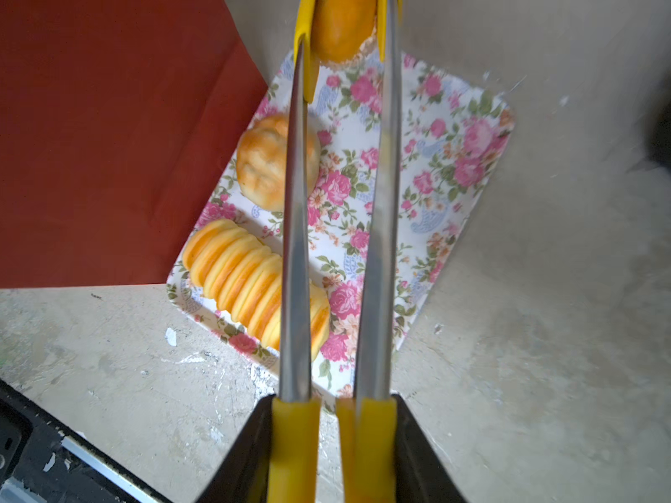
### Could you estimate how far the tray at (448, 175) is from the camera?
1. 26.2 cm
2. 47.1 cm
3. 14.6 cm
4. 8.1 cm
1.

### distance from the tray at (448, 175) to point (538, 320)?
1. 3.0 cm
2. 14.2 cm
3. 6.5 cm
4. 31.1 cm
2.

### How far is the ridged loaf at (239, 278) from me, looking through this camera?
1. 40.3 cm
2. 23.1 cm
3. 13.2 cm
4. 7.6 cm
2.

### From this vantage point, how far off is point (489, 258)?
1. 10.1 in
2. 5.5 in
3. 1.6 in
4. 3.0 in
1.

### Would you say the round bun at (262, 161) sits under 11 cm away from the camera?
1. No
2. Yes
1.

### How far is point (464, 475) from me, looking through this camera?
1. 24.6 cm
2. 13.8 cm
1.

